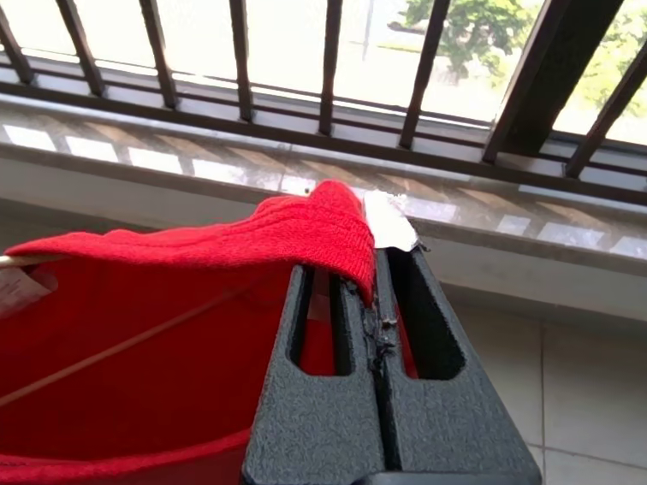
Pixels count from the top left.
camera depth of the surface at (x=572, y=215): 0.91 meters
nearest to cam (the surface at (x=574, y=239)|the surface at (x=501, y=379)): The surface at (x=574, y=239)
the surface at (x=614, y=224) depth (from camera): 0.91 meters
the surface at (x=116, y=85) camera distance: 0.96 meters
